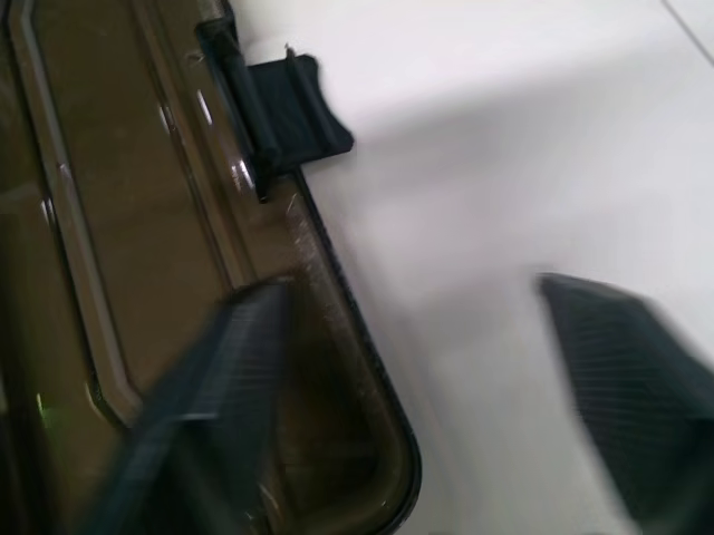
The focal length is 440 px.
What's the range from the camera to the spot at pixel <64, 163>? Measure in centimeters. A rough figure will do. I'd say 11 cm.
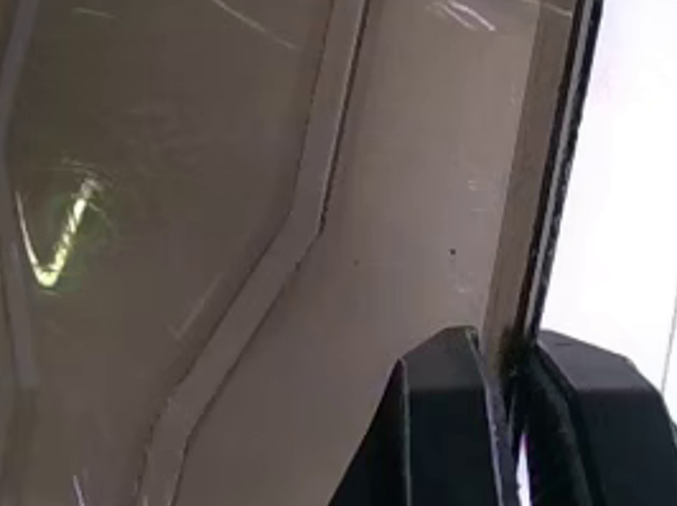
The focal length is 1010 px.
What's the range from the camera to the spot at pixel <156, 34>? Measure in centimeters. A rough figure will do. I'd say 11 cm.
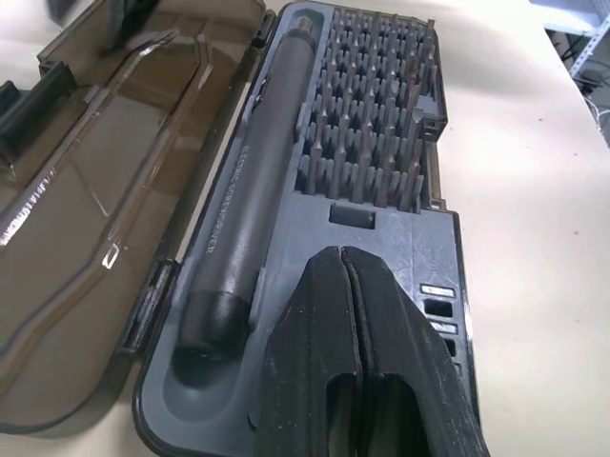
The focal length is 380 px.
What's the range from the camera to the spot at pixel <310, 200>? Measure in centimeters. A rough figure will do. I'd say 12 cm.
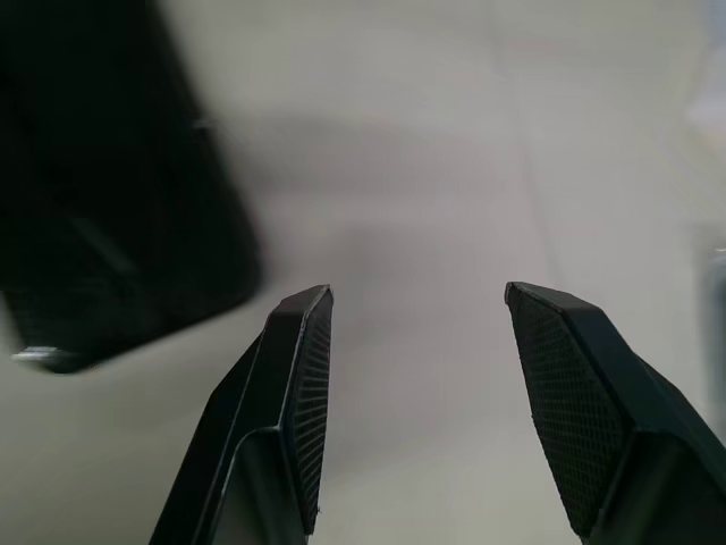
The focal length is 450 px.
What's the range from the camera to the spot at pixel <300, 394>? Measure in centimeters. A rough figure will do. I'd say 7 cm.
